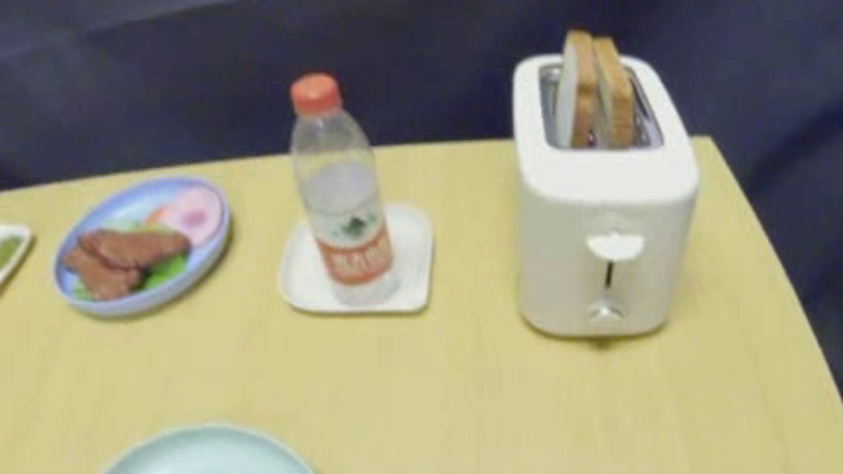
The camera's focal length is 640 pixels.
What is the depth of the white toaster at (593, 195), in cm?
42.3
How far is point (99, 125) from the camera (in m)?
0.762
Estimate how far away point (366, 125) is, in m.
0.793
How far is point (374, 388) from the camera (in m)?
0.495
